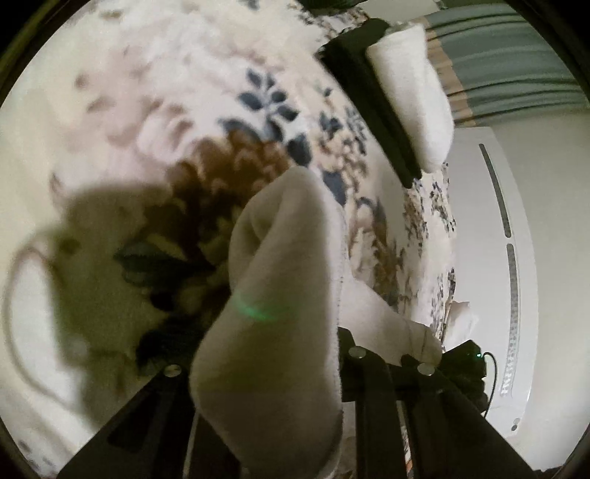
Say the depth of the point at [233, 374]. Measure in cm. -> 6.3
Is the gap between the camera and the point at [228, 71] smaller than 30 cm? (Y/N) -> Y
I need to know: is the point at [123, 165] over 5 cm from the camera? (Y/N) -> Y
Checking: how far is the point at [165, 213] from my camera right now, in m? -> 0.108
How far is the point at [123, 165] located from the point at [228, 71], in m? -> 0.124
